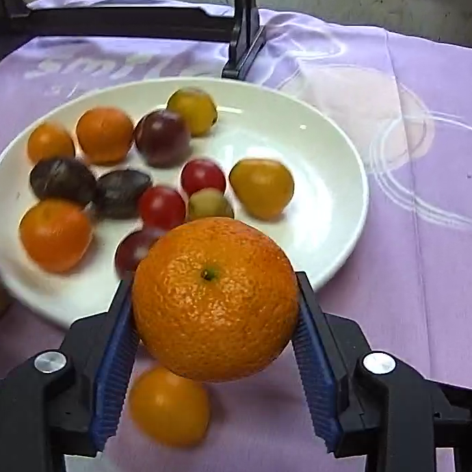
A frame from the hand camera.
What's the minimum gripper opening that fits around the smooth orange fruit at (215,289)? 41 millimetres.
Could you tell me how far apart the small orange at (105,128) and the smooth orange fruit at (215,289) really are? 230 millimetres.
